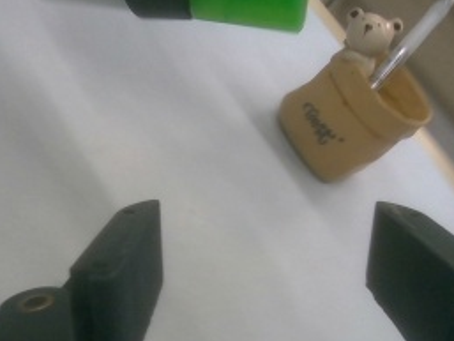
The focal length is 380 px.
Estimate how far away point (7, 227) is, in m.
0.164
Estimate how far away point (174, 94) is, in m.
0.260
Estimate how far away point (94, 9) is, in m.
0.263
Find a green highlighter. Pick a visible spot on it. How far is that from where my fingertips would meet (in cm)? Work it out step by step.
Where the fingertips would meet: at (260, 231), depth ≈ 11.2 cm
Green highlighter: at (271, 9), depth ≈ 12.8 cm
Ahead = object depth - fingertip depth = 12.8 - 11.2 = 1.6 cm
Right of the fingertips ≈ 0.5 cm
Down from the fingertips ≈ -7.3 cm
Distance = √(ahead² + right² + down²) = √(1.6² + 0.5² + (-7.3)²) = 7.5 cm
